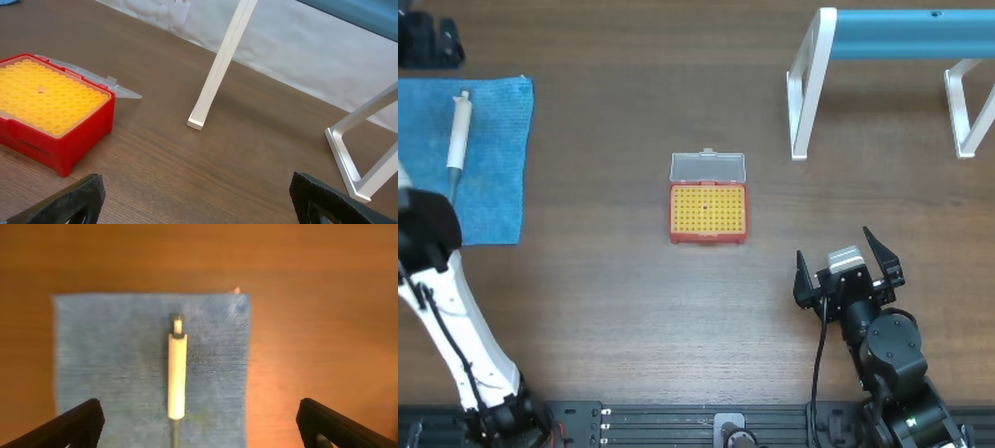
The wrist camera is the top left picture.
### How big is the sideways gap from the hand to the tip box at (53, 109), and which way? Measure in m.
left by 0.144 m

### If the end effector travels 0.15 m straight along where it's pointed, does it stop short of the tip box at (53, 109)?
no

